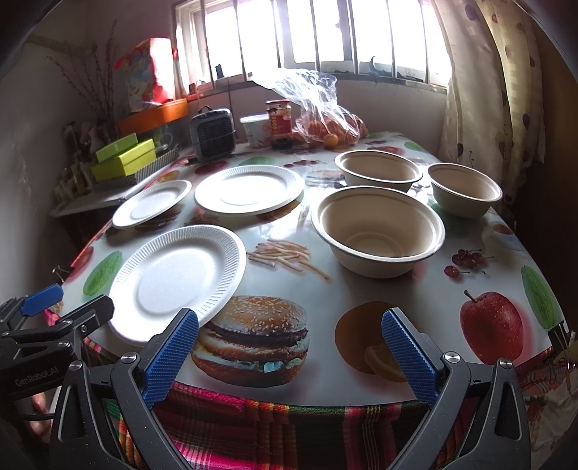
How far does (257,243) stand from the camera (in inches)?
9.95

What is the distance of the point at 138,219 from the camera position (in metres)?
0.331

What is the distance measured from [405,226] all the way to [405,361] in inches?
7.05

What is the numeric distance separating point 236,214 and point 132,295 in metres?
0.166

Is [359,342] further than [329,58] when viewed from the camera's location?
No

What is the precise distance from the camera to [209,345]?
15.8cm

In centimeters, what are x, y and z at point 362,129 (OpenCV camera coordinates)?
(21.9, -34.3, 57.1)

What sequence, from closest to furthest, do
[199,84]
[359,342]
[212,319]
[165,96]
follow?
[359,342], [212,319], [165,96], [199,84]

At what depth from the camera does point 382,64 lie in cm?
57.7

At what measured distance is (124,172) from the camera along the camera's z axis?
0.519m

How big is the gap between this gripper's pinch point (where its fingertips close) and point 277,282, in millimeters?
77

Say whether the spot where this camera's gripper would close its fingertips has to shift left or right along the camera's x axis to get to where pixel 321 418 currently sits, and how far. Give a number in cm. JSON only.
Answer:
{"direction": "right", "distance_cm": 2.1}

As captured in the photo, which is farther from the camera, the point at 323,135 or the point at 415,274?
the point at 323,135

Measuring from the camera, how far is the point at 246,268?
22.4 cm

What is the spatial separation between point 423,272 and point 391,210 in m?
0.081

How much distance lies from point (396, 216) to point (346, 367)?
172 mm

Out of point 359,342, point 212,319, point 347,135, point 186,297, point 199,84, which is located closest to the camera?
point 359,342

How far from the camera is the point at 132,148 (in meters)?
0.528

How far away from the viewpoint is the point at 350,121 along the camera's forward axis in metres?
0.536

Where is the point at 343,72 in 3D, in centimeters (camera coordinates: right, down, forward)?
(20.4, -64.0, 62.0)

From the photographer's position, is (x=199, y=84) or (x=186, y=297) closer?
(x=186, y=297)

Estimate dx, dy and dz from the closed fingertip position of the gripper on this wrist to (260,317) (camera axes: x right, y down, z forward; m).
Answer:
(-0.024, 0.023, 0.048)

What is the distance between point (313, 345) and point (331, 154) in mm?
447

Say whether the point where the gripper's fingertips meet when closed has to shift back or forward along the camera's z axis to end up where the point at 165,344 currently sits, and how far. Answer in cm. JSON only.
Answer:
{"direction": "back", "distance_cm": 5.5}

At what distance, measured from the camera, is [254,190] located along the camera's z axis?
35.3 cm

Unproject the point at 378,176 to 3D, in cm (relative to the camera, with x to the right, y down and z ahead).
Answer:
(14.9, -11.3, 33.2)

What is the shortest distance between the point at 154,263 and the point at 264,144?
1.564 ft
